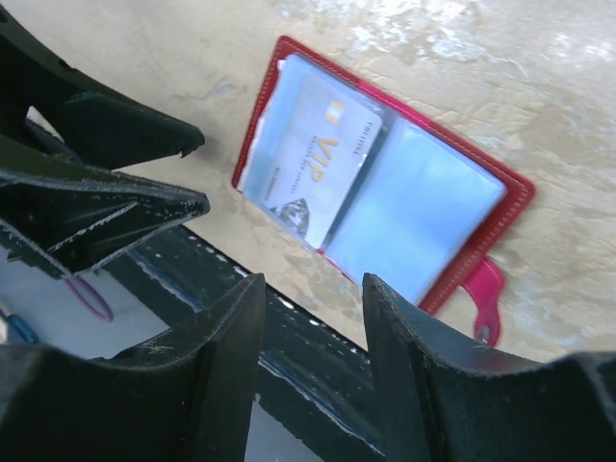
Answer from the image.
Which is closer to where the photo was taken from, the surface at [276, 406] or the surface at [249, 19]? surface at [249, 19]
Which is closer to where the photo was taken from, the surface at [558, 38] or the surface at [360, 313]? surface at [558, 38]
Which is closer to where the photo was taken from, the surface at [99, 42] or the surface at [75, 213]? surface at [75, 213]
Let me know the depth of the surface at [51, 353]. Measure in cm. Leave out the unit. 3.5
